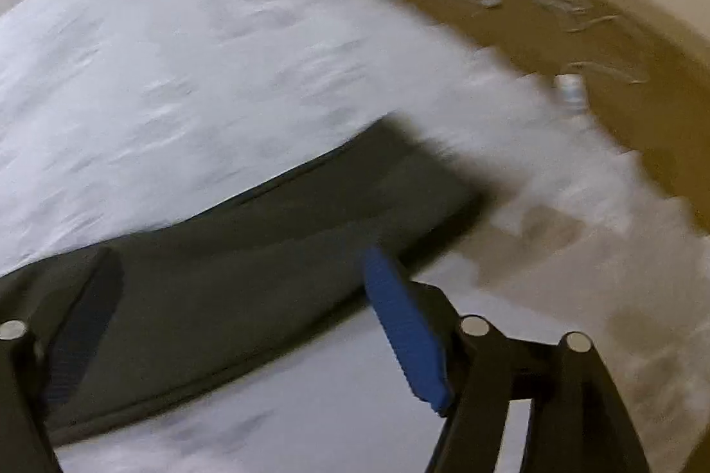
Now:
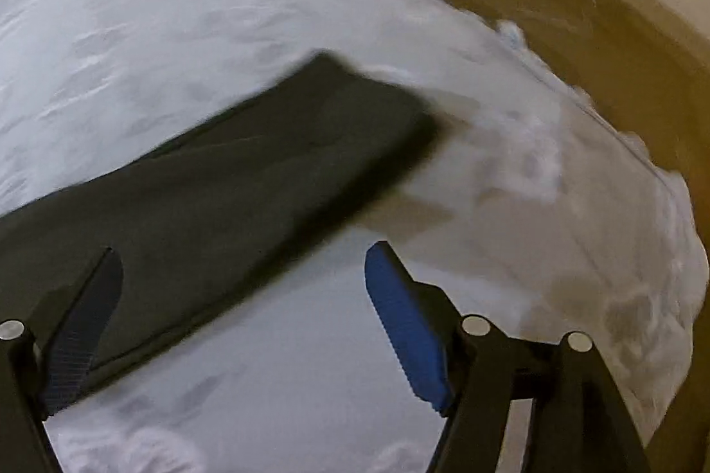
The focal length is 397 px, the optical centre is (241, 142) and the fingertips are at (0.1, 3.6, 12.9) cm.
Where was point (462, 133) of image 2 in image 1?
[512, 202]
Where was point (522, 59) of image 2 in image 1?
[576, 126]
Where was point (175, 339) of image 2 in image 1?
[230, 377]
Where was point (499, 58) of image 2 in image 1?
[554, 126]
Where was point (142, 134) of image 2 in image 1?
[212, 187]
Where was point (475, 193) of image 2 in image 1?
[521, 256]
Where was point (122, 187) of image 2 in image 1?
[188, 233]
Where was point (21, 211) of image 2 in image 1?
[93, 247]
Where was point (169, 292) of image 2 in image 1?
[227, 334]
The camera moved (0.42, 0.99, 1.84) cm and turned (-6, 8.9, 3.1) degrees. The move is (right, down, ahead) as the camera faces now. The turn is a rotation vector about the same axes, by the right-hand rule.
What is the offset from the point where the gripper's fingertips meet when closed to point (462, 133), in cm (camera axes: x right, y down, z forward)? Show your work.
Match in image 1: (512, 202)
Lens distortion: too large to triangulate
Estimated depth: about 19.8 cm
Right of the camera: about 12.5 cm
Down from the camera: about -0.5 cm
Offset = (right, down, depth) - fingertips = (12.5, -0.5, 19.8) - (0.1, 3.6, 12.9) = (12.4, -4.1, 6.9) cm
Between the fingers? no
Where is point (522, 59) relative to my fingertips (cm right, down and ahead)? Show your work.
Match in image 1: (576, 126)
Lens distortion: too large to triangulate
Estimated depth: about 21.5 cm
Right of the camera: about 19.1 cm
Down from the camera: about -5.6 cm
Offset = (right, down, depth) - fingertips = (19.1, -5.6, 21.5) - (0.1, 3.6, 12.9) = (19.0, -9.2, 8.6) cm
Between the fingers? no
